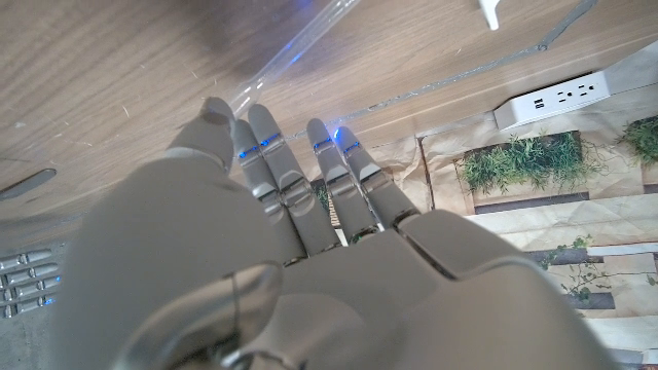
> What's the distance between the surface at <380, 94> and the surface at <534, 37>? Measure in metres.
0.145 metres.
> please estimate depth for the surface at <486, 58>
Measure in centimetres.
23.8 centimetres.
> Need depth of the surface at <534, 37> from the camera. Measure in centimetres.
21.9 centimetres.
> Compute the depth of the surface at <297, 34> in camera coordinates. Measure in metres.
0.141 metres.
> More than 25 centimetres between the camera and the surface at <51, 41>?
No.
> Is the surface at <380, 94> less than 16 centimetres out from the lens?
No.
